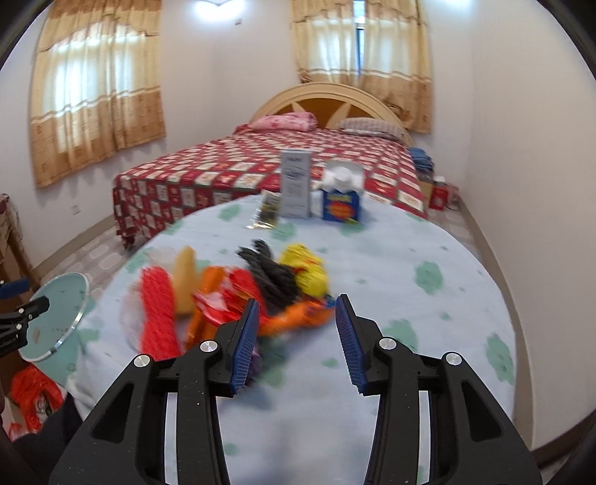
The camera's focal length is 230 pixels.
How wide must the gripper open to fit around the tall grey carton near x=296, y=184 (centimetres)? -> 5.6
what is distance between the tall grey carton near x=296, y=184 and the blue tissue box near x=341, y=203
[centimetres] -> 8.8
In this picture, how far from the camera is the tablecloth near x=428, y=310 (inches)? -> 9.1
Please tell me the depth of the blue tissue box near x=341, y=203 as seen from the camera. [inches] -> 16.0
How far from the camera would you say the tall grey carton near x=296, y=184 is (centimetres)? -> 40.9
